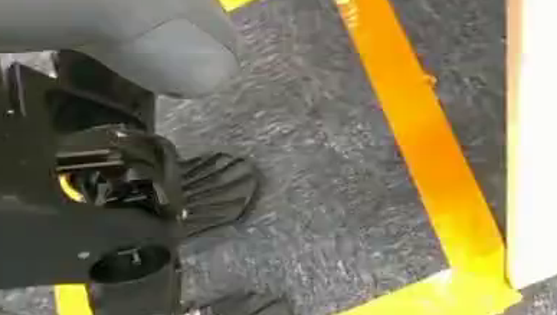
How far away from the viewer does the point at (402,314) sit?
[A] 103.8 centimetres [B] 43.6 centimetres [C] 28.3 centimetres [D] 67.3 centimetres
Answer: D
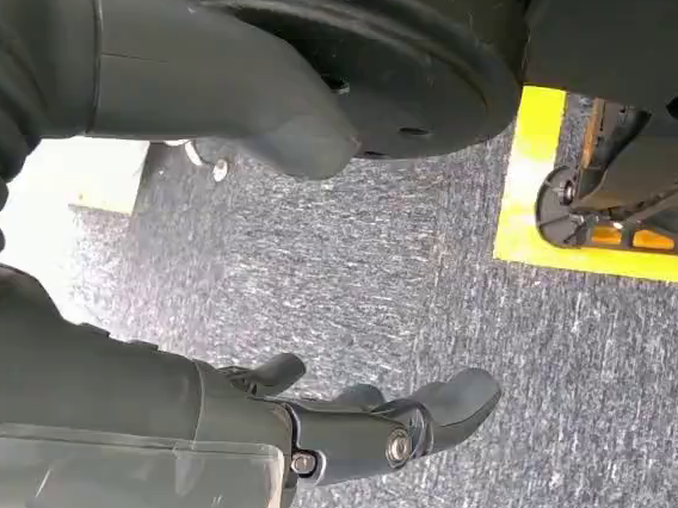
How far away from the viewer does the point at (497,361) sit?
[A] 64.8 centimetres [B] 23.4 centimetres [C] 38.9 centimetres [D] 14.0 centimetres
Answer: A
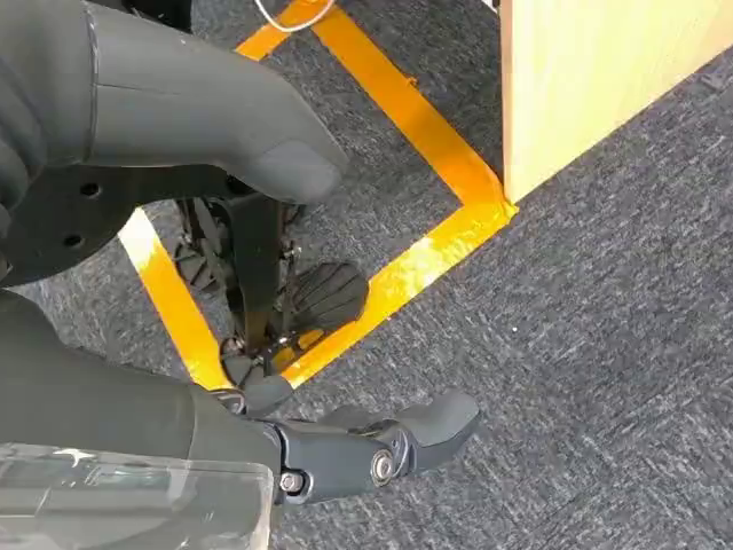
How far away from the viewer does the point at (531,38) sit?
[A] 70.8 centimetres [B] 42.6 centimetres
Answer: B
